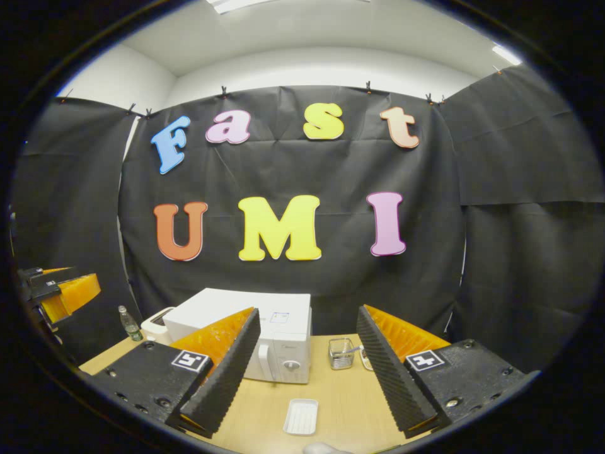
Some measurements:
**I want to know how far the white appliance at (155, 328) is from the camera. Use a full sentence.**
The estimated depth of the white appliance at (155, 328) from the camera is 42.5cm.

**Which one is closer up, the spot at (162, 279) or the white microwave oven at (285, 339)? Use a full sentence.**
The spot at (162, 279) and the white microwave oven at (285, 339) differ in depth, and the closer of them is the white microwave oven at (285, 339).

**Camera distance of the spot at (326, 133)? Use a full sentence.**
From the viewpoint of this photo, the spot at (326, 133) is 86.7cm away.

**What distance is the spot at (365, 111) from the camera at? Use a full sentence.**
The camera sees the spot at (365, 111) at a depth of 85.4cm.

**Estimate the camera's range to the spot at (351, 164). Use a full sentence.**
From the viewpoint of this photo, the spot at (351, 164) is 85.7cm away.

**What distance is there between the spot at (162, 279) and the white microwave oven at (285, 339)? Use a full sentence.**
A string stretched from the spot at (162, 279) to the white microwave oven at (285, 339) would measure 85.6cm.

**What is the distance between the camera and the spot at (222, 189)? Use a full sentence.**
The spot at (222, 189) lies at roughly 86.2cm from the camera.

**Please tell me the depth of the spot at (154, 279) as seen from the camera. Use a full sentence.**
The scene depth at the spot at (154, 279) is 86.5cm.

